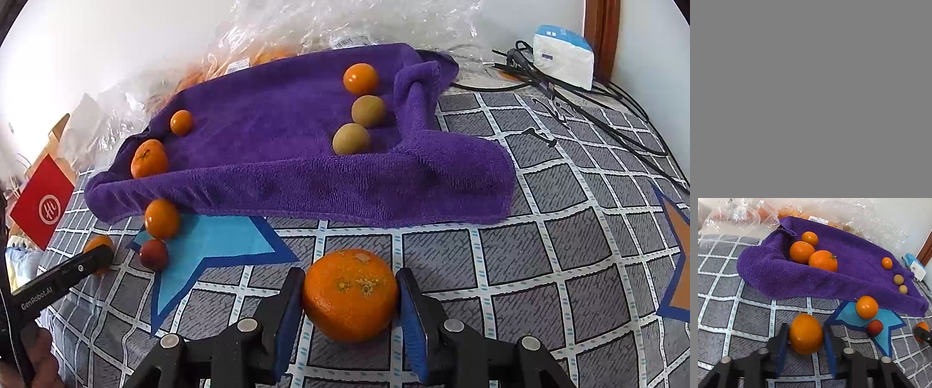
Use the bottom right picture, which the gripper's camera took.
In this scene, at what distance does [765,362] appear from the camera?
0.066m

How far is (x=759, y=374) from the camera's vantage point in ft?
0.172

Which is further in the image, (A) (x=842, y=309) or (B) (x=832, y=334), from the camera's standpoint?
(A) (x=842, y=309)

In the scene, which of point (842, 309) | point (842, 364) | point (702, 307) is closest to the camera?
point (842, 364)

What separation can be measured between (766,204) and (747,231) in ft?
0.347

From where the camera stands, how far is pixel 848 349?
0.079 metres

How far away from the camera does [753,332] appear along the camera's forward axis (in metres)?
0.106

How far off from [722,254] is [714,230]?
80 mm

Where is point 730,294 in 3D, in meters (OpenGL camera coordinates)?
(-0.095, -0.001, -0.121)

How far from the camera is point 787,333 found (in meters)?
0.100

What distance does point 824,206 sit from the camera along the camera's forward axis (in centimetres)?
32.9

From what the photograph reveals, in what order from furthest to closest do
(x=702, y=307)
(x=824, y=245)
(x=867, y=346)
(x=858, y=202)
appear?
1. (x=858, y=202)
2. (x=824, y=245)
3. (x=867, y=346)
4. (x=702, y=307)

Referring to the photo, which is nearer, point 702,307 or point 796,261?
point 702,307

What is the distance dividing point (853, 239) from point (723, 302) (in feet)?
1.055

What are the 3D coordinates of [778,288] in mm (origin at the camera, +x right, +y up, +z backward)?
(-39, 5, -132)

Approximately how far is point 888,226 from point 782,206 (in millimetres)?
367

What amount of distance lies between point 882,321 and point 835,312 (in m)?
0.086

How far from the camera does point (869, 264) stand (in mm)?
281

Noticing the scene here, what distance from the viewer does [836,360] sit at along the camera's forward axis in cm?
7.1

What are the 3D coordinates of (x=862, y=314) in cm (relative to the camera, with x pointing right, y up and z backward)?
(6.3, -2.8, -15.7)

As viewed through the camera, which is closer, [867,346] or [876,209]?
[867,346]

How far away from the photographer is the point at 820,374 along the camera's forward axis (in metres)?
0.100

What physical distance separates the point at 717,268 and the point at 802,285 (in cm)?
12.7
